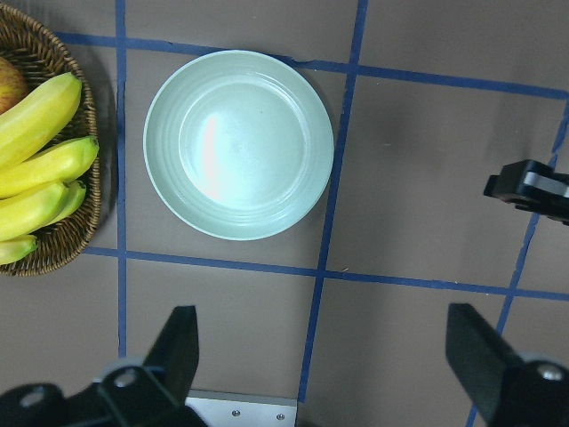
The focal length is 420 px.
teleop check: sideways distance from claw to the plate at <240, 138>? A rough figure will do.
0.07 m left
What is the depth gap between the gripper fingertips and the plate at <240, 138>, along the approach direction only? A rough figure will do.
0.30 m
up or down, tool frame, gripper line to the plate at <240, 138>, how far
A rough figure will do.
0.06 m up
